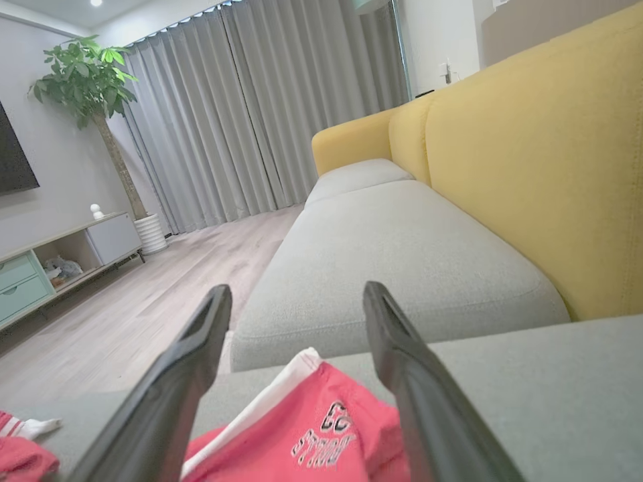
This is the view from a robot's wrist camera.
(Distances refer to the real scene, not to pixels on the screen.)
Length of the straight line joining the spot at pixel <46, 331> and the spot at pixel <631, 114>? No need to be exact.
Estimated: 257 centimetres.
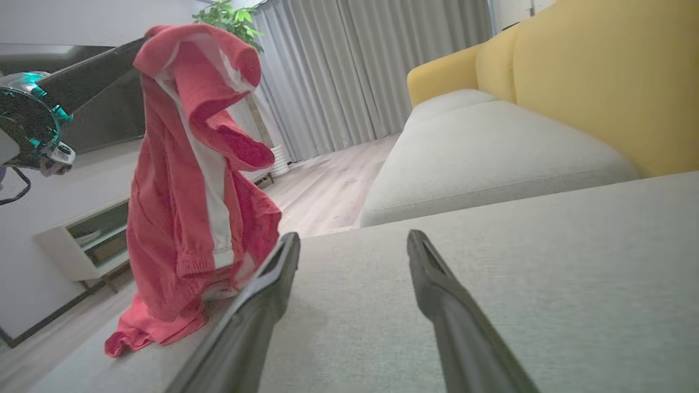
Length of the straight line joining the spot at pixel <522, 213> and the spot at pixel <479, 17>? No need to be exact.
Estimated: 345 centimetres.
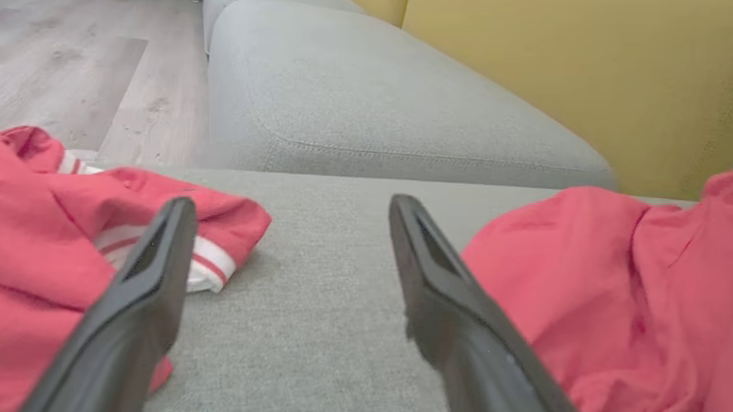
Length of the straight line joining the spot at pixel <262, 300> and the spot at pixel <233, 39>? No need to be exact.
Estimated: 89 centimetres.
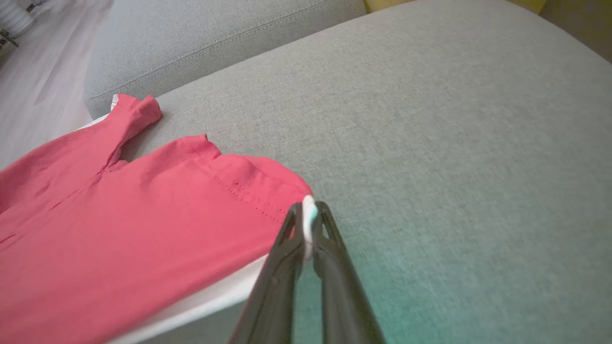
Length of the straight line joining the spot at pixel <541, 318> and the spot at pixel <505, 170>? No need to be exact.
Estimated: 9 centimetres.
